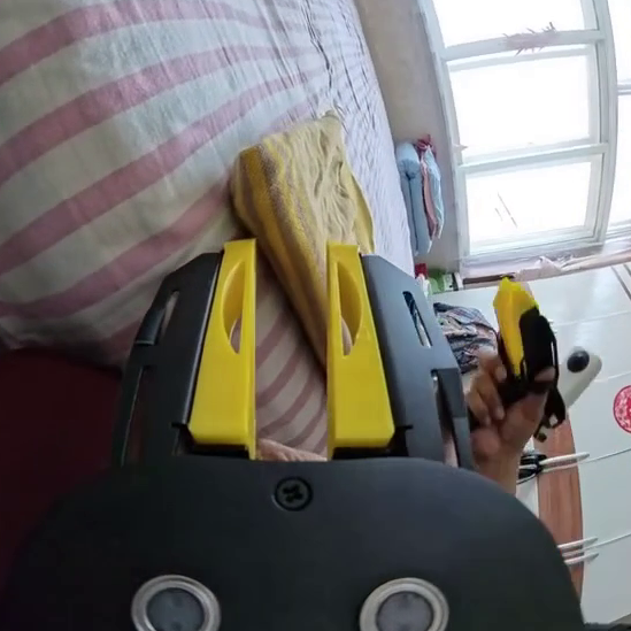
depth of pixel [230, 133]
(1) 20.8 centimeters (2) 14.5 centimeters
1

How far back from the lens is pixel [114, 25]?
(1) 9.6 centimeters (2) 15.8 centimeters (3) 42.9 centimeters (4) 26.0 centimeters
1

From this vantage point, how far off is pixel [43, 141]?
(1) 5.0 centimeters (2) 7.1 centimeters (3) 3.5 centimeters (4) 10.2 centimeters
4

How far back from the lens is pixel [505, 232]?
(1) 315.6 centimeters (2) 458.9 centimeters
1

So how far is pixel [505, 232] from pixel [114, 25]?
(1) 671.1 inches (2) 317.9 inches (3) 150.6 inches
3

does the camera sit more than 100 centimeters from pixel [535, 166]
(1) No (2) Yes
2

